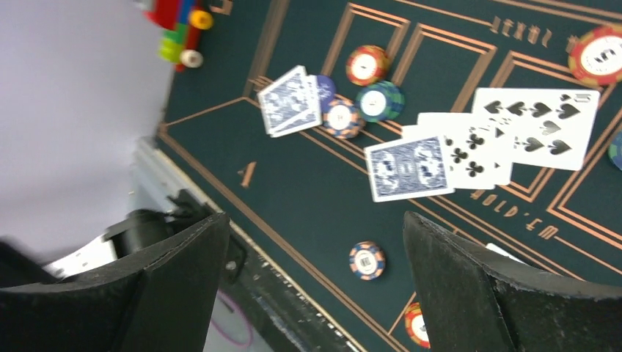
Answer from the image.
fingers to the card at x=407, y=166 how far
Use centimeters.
Around 21.7 centimeters.
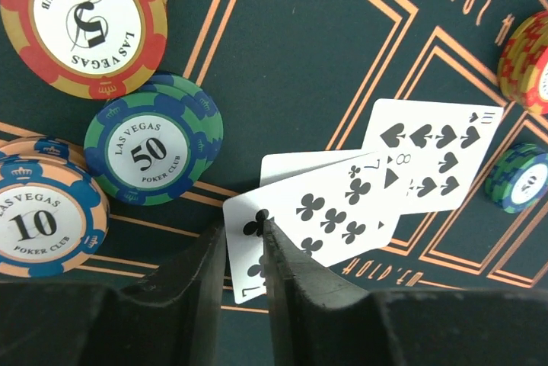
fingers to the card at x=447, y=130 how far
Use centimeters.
Around 12.3 centimeters.
